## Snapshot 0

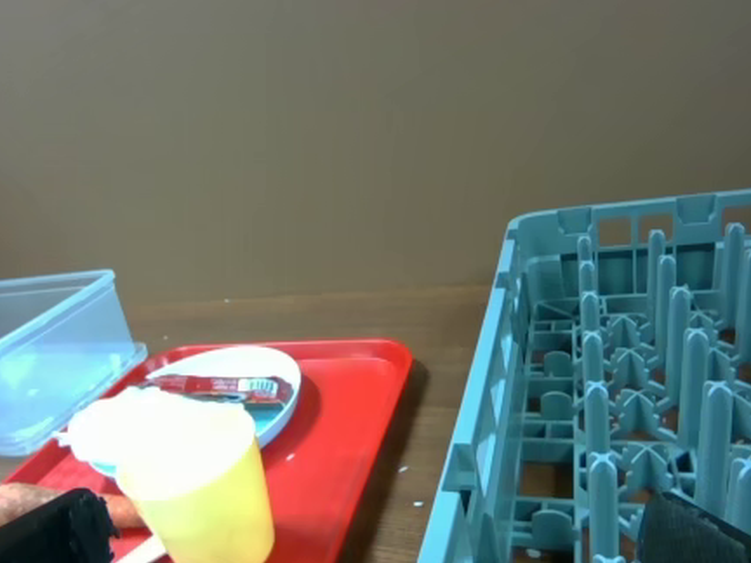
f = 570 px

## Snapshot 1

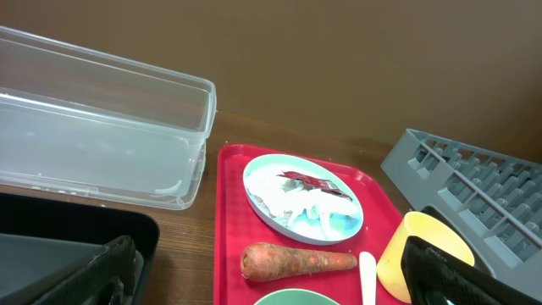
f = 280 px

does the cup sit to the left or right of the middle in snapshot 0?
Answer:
Left.
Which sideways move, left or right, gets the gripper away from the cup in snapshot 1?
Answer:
Left.
